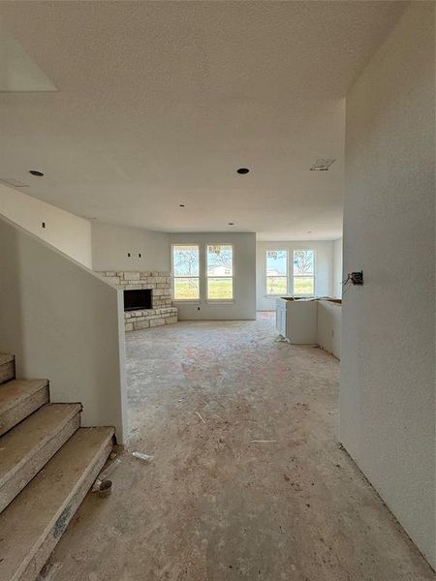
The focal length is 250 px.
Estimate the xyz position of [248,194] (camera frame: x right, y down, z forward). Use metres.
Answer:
(0.49, -1.54, 4.05)

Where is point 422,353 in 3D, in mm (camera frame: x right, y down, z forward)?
(904, 280, 1117)

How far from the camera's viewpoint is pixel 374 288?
146 centimetres

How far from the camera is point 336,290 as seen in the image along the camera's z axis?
30.5ft

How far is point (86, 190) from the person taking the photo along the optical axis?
12.7 ft

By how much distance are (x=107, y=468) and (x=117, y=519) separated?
413 millimetres

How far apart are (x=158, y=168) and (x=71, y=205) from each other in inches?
102

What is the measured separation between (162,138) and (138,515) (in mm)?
2828

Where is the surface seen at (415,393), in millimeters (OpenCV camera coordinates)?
(907, 474, 1164)

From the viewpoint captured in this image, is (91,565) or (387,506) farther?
(387,506)

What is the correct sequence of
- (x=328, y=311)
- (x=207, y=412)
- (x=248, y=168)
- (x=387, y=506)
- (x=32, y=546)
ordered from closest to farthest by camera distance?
(x=32, y=546) < (x=387, y=506) < (x=207, y=412) < (x=248, y=168) < (x=328, y=311)

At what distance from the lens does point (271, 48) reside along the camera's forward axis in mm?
1412

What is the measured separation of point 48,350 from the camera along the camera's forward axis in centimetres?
184

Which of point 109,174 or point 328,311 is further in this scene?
point 328,311

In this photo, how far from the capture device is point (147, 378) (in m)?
3.26

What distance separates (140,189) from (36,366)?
286cm

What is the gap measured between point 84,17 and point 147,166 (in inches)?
69.4

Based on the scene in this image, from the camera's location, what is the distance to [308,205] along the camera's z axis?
475 centimetres

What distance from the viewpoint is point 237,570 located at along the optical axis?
1.09m

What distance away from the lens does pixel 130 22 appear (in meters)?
1.27

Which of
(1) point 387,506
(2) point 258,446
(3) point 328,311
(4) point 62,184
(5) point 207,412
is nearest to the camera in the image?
(1) point 387,506

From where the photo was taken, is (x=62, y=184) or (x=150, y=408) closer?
(x=150, y=408)

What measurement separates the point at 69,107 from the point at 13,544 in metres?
2.62
